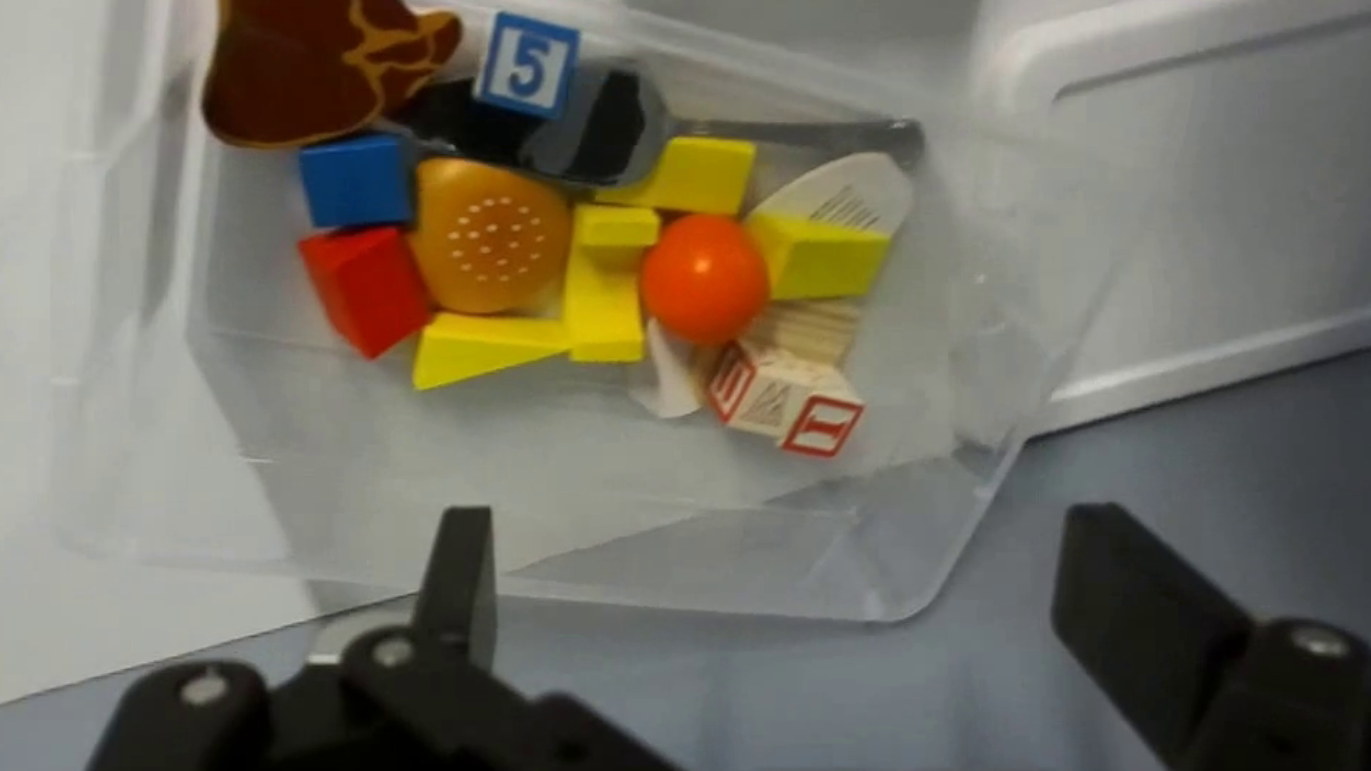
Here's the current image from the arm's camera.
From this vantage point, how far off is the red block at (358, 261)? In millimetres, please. around 386 mm
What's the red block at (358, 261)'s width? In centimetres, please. around 3.8 cm
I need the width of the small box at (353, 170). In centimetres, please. around 3.8 cm
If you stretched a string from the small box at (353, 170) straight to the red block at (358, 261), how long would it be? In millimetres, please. around 32 mm
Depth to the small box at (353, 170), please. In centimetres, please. around 37.8 cm
